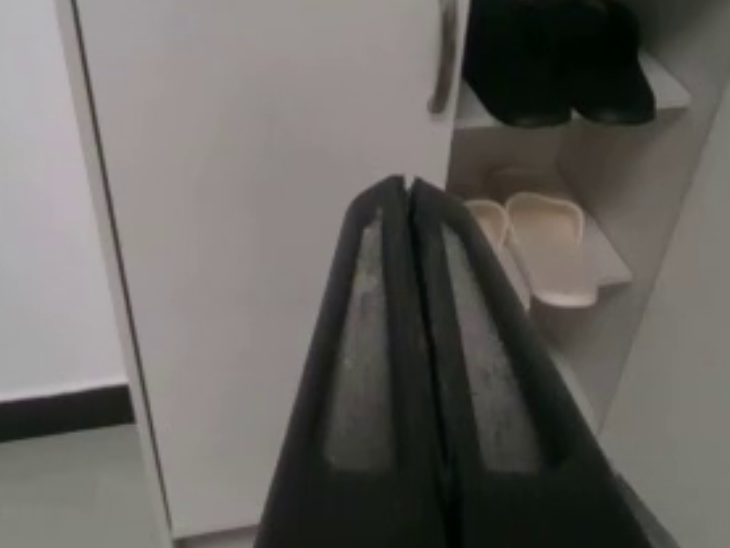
Q1. Okay, the surface at x=72, y=156 versus the surface at x=354, y=19: which one's closer to the camera?
A1. the surface at x=354, y=19

Q2. How far is the surface at x=235, y=43 from where the picture was taken in mm?
A2. 539 mm

Q3. So how far away from us is the surface at x=246, y=40 in this picture in mm?
A3. 539 mm

Q4. Estimate how far from the lens the surface at x=177, y=364 is. (in mm)
A4. 717 mm

Q5. is the camera less than 500 mm away from the surface at x=19, y=217
(Y/N)
A5. N

Q6. From the camera's point of view, is the surface at x=93, y=414 more than 500 mm away? (Y/N)
A6. Y

